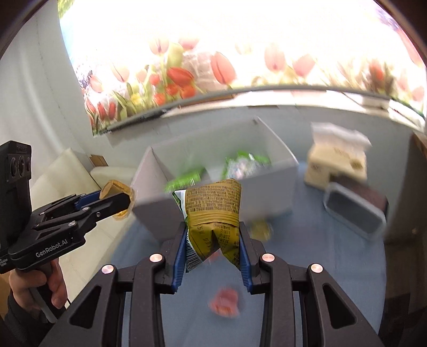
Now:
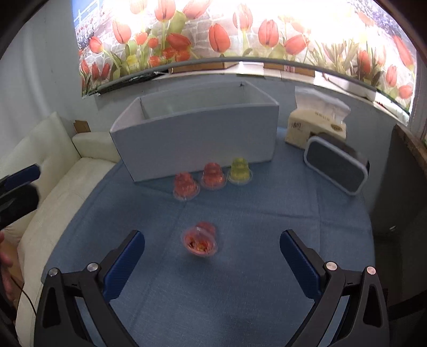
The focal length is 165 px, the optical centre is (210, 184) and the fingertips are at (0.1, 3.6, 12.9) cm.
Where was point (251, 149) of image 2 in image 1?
[272, 204]
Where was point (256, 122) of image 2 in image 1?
[276, 182]
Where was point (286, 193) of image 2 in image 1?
[306, 248]
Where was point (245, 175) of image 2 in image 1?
[266, 234]
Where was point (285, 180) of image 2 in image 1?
[305, 232]
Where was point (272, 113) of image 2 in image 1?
[292, 173]
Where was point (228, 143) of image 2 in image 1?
[248, 204]
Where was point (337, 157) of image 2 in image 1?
[356, 206]
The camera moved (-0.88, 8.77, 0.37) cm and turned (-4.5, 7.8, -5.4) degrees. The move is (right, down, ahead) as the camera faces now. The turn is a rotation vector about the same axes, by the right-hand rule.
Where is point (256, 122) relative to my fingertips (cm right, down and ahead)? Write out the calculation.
In image 1: (276, 182)
Lens distortion: too large to triangulate
Estimated depth: about 24.9 cm
Right of the camera: about 7.5 cm
Down from the camera: about -10.2 cm
From the fingertips = (right, down, depth) - fingertips = (7.5, -10.2, 24.9) - (0.1, 3.6, 12.9) = (7.4, -13.8, 12.0) cm
Between the fingers? no
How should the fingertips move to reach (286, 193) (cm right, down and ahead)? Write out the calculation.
In image 1: (306, 248)
Lens distortion: too large to triangulate
Estimated depth: about 25.4 cm
Right of the camera: about 12.7 cm
Down from the camera: about 1.5 cm
From the fingertips = (right, down, depth) - fingertips = (12.7, 1.5, 25.4) - (0.1, 3.6, 12.9) = (12.6, -2.1, 12.5) cm
Between the fingers? no
